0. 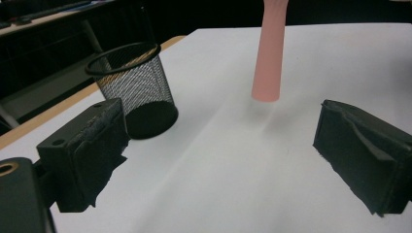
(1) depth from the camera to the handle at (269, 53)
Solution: 21.0 cm
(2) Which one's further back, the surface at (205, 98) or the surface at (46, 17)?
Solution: The surface at (46, 17)
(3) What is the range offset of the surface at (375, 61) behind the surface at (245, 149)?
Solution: 9.9 cm
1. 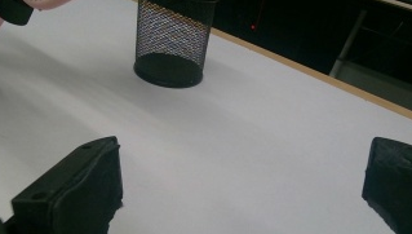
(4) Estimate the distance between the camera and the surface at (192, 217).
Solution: 17.9 cm
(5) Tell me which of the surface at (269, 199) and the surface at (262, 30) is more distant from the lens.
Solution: The surface at (262, 30)
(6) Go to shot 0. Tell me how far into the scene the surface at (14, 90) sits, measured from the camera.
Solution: 136.8 cm
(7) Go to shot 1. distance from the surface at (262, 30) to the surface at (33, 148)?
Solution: 202.6 cm
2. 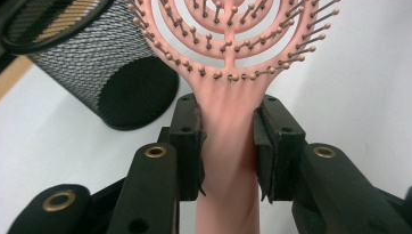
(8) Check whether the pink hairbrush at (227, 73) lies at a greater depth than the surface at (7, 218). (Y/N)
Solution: N
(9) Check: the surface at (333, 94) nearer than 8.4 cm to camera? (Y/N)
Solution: N
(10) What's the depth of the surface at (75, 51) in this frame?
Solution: 14.8 cm
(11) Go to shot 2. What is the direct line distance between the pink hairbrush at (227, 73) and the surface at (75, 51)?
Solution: 10.5 cm
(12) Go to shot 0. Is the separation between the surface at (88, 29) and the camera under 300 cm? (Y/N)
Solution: Y
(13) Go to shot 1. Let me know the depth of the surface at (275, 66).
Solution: 44.5 cm
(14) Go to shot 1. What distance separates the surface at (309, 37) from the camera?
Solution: 168.2 cm
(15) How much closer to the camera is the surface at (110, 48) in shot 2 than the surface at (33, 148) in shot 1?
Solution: 4.6 cm
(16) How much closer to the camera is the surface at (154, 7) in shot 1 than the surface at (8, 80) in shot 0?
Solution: 108.4 cm
